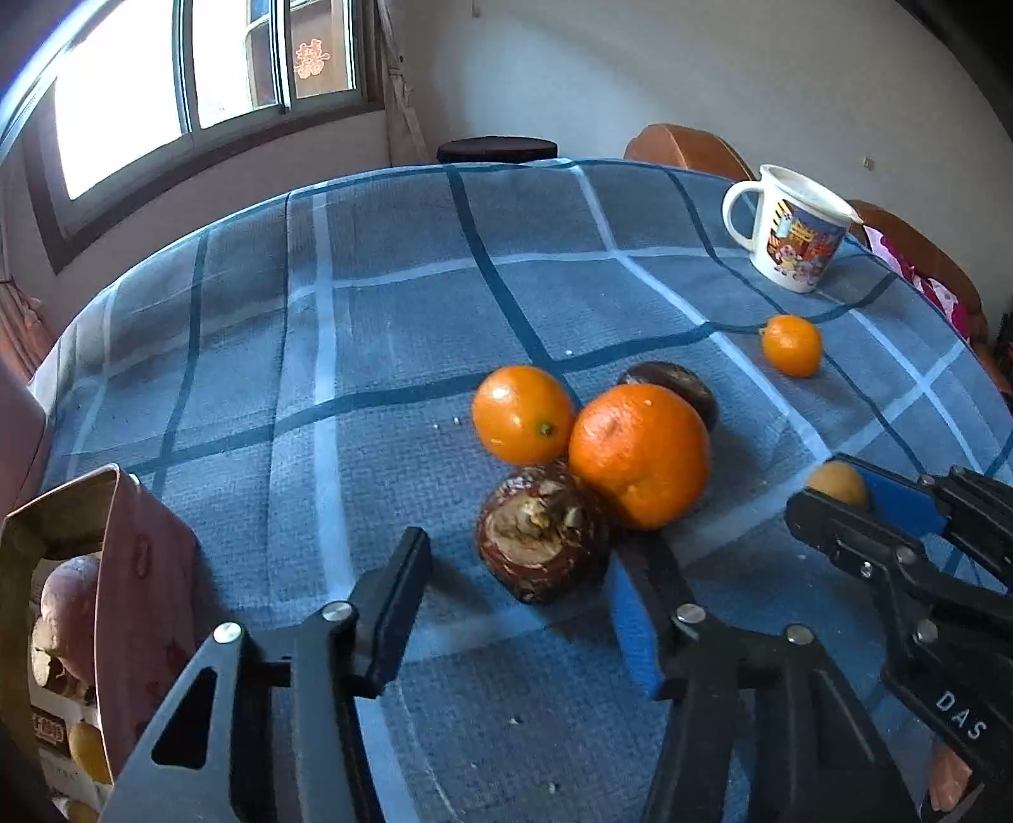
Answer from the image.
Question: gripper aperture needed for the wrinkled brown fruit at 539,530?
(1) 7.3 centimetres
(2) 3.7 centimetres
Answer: (2)

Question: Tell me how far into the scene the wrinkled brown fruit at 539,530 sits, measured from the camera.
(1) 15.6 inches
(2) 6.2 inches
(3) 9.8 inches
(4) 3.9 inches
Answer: (4)

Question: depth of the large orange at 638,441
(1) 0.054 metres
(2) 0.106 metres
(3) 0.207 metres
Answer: (2)

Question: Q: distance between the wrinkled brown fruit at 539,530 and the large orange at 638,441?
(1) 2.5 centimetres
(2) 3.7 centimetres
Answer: (2)

